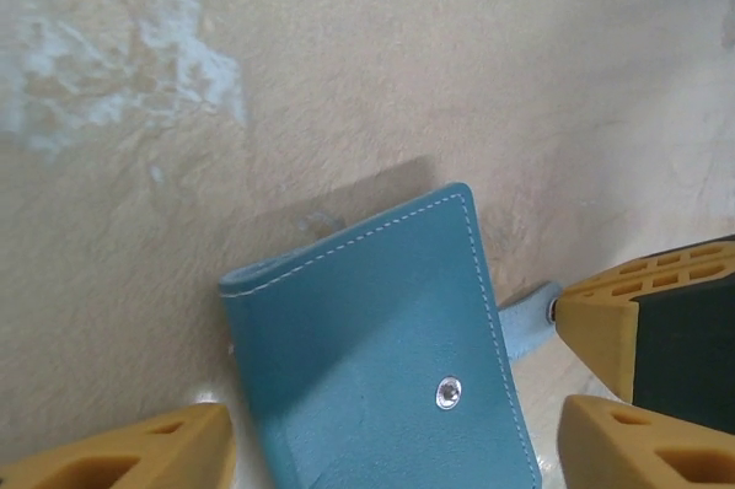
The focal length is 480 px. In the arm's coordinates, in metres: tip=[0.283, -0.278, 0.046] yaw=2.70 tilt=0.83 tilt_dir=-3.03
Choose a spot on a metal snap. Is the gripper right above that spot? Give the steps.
Metal snap: at (449, 390)
Where the gripper would land: (340, 396)
Offset right in the picture ≈ 0.036 m
Offset up in the picture ≈ -0.006 m
Picture right, in the arm's axes = (cos(yaw), sin(yaw)) = (cos(2.70), sin(2.70)) = (-0.904, 0.427)
Picture up, in the arm's axes = (-sin(yaw), cos(yaw)) = (-0.427, -0.904)
Move = offset right × picture right + offset up × picture up = 0.036 × (-0.904, 0.427) + (-0.006) × (-0.427, -0.904) = (-0.030, 0.021) m
Target = tip + move = (0.283, -0.278) + (-0.030, 0.021) = (0.253, -0.257) m
Length of the move = √((-0.030)² + 0.021²) = 0.037 m
Lined up (within 0.02 m)? 0.037 ≥ 0.02, so no
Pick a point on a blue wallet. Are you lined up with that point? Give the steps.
Blue wallet: at (366, 337)
Where the gripper would land: (340, 396)
Offset right in the picture ≈ 0.007 m
Offset up in the picture ≈ 0.012 m
Picture right, in the arm's axes = (cos(yaw), sin(yaw)) = (cos(2.70), sin(2.70)) = (-0.904, 0.427)
Picture up, in the arm's axes = (-sin(yaw), cos(yaw)) = (-0.427, -0.904)
Move = offset right × picture right + offset up × picture up = 0.007 × (-0.904, 0.427) + 0.012 × (-0.427, -0.904) = (-0.011, -0.008) m
Target = tip + move = (0.283, -0.278) + (-0.011, -0.008) = (0.272, -0.286) m
Length of the move = √((-0.011)² + (-0.008)²) = 0.014 m
Lined up (within 0.02 m)? 0.014 < 0.02, so yes
